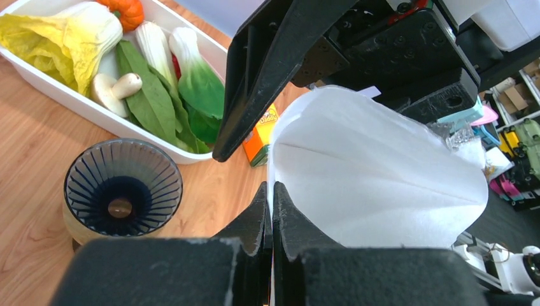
Which one is less deep in the scene, the surface at (525,227) or the surface at (133,204)? Answer in a sentence.
The surface at (133,204) sits closer.
Which one is less deep in the scene, the surface at (161,203) or the surface at (50,259)? Answer in a sentence.
The surface at (161,203) sits closer.
Which one is less deep in the scene, the surface at (436,278) or the surface at (42,167)? Answer in a sentence.
The surface at (436,278) sits closer.
Depth estimate for the surface at (14,28), please. Measure in inches. Tell me briefly.
Somewhere near 13.6 in.
Now find how far the surface at (50,259) is from the surface at (42,167). Measure in inches. Tell me briefly.
Around 5.0 in, point to point.
Please determine how far apart the surface at (161,203) and the surface at (525,227) are. Measure in inches. Tell me briefly.
192.6 in
